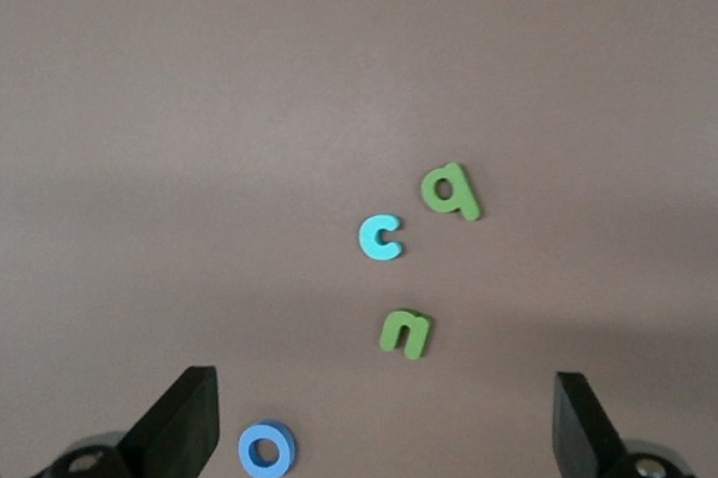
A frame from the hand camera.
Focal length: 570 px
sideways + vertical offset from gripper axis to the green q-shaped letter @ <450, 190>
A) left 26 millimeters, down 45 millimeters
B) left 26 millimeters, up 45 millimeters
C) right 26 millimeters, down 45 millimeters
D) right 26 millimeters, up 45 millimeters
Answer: D
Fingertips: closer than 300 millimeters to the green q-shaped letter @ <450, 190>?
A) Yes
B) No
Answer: A
